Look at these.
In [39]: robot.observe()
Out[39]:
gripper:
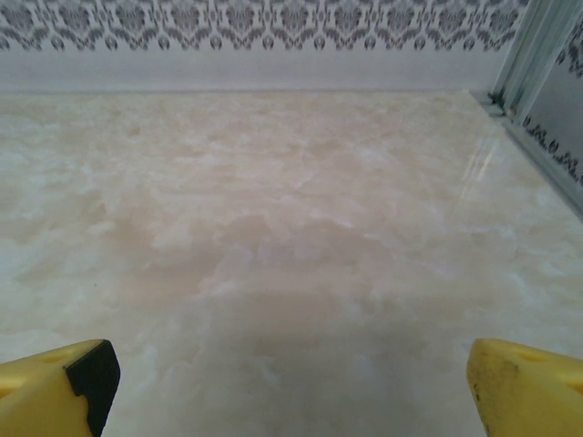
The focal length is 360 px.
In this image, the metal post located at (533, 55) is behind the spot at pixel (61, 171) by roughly 4.3 inches.
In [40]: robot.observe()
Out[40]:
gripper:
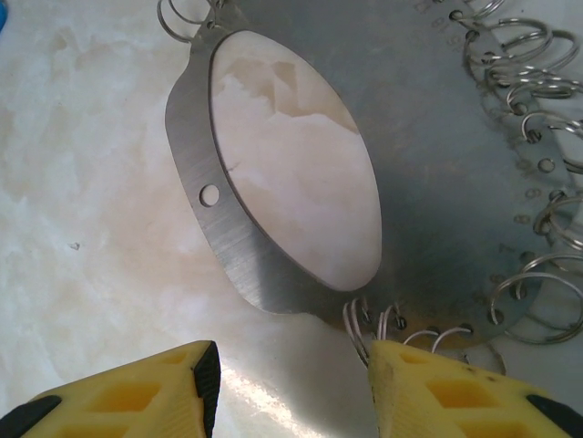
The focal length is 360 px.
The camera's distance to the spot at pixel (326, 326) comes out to 4.7 inches.
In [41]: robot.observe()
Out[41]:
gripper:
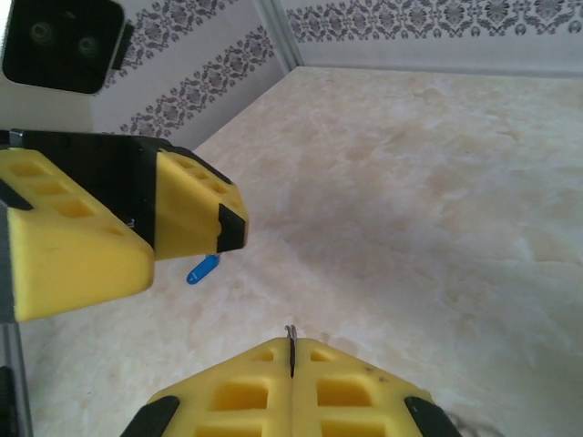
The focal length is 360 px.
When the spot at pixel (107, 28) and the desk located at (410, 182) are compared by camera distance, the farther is the desk located at (410, 182).
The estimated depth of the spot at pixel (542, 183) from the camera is 13.5 inches.
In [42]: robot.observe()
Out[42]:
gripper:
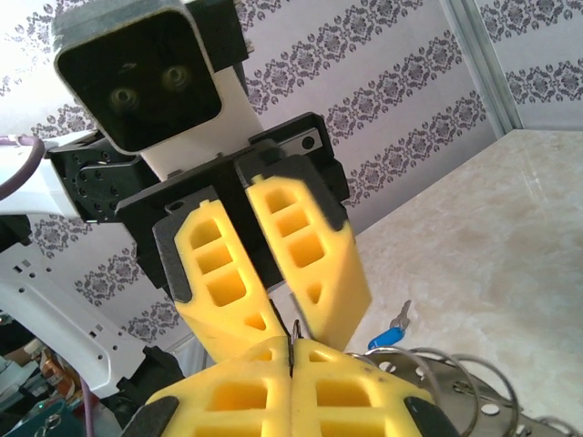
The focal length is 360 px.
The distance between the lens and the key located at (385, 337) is 17.5 inches.
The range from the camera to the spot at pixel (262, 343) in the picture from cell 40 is 4.9 inches.
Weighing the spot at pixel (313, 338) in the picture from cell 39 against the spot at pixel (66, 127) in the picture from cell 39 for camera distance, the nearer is the spot at pixel (313, 338) in the picture from cell 39.
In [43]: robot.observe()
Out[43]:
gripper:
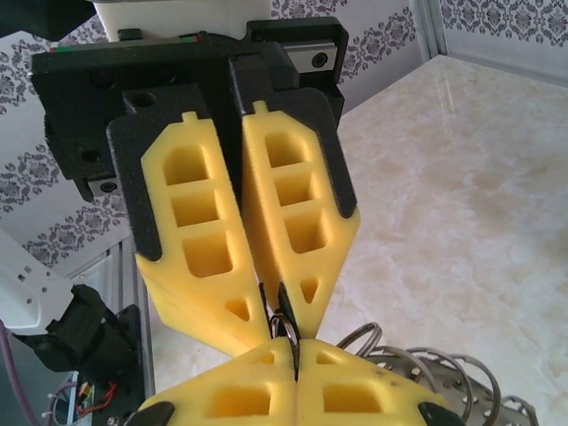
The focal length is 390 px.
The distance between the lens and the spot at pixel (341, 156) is 4.3 inches.
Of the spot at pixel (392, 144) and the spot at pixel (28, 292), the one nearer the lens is the spot at pixel (28, 292).
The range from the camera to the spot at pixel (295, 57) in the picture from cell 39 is 16.7 inches.
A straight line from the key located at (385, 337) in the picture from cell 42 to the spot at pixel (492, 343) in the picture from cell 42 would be 4.8 inches long.
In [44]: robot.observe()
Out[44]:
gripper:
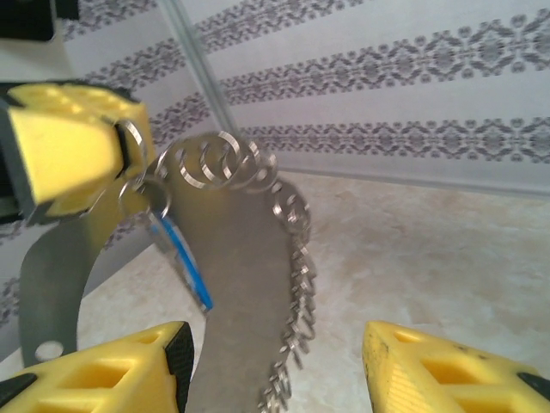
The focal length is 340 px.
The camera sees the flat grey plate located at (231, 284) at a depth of 5.6 inches.
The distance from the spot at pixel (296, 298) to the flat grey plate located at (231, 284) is 1.4 inches.
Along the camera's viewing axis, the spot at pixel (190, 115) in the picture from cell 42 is 5.2 inches out.
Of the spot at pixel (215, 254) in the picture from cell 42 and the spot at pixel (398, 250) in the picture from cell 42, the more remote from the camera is the spot at pixel (398, 250) in the picture from cell 42.
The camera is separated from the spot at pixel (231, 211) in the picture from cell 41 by 6.3 inches.
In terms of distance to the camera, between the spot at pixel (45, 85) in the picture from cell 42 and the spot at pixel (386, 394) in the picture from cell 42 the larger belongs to the spot at pixel (45, 85) in the picture from cell 42.
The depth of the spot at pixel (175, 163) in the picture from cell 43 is 4.0 inches.
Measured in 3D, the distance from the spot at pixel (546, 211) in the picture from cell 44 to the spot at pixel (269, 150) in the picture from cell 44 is 23.9 inches.
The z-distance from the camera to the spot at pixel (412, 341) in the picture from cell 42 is 16.6 inches.
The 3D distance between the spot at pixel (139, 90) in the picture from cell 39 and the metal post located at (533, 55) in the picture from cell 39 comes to 18.5 inches.
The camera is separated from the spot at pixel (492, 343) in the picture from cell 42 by 14.2 inches.
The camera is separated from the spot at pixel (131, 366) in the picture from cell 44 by 2.7 inches.
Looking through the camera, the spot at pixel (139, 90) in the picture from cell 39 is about 17.2 inches away.
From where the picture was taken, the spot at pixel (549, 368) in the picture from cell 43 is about 12.5 inches away.
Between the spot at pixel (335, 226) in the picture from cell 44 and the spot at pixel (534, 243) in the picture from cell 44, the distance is 11.0 inches.
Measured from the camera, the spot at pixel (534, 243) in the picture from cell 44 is 16.4 inches away.
